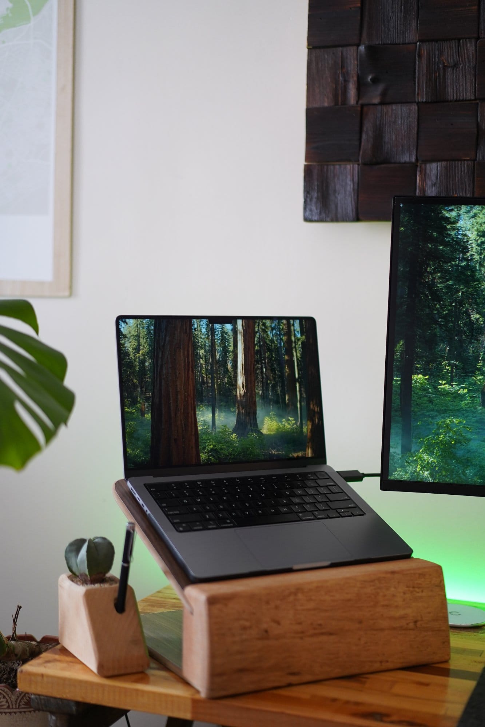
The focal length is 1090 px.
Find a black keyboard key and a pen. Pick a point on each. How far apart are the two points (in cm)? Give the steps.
Black keyboard key: at (267, 519), depth ≈ 138.3 cm
Pen: at (125, 567), depth ≈ 127.3 cm
Difference in the image plane ≈ 17.3 cm
Depth difference = 138.3 - 127.3 = 11.0 cm
Total distance = sqrt(difference in the image plane^2 + depth difference^2) = sqrt(17.3^2 + 11.0^2) = 20.5 cm
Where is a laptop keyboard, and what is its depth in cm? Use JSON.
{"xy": [252, 500], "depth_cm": 142.4}
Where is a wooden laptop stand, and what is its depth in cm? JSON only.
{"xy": [300, 619], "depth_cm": 125.6}
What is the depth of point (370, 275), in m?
1.95
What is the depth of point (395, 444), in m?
1.56
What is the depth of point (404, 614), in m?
1.32
